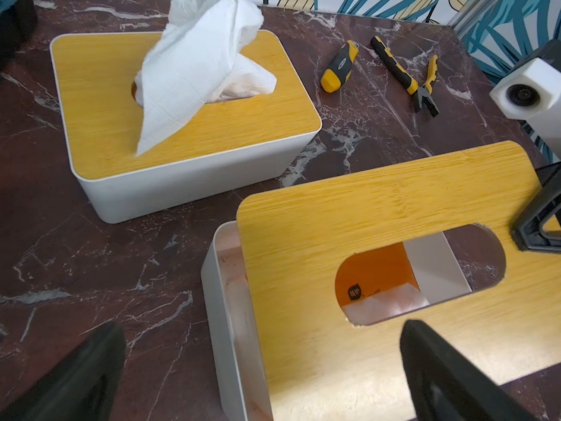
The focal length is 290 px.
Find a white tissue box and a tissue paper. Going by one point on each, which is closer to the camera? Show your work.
White tissue box: pixel (241, 141), depth ≈ 24.4 cm
Tissue paper: pixel (194, 71), depth ≈ 17.8 cm
Depths: 17.8 < 24.4
Closer: tissue paper
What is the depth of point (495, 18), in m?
0.68
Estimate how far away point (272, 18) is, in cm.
49.4
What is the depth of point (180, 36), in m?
0.17
